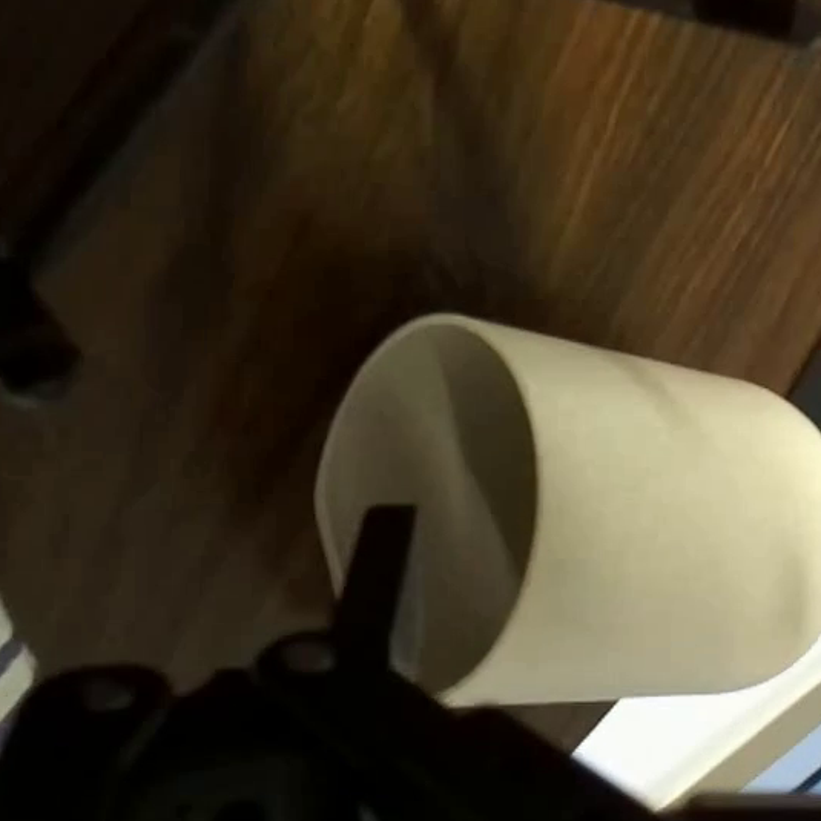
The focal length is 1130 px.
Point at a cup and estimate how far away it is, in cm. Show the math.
Pixel: (617, 481)
Edge pixels: (539, 702), (620, 354)
Apparent span = √((620 − 539)² + (702 − 354)²) = 357 px
Real span ≈ 7.3 cm
Distance = focal length × real span / apparent span = 1130 × 7.3 / 357 = 23.1 cm
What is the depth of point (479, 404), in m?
0.24
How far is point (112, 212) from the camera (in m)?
0.21
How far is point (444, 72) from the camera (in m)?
0.23
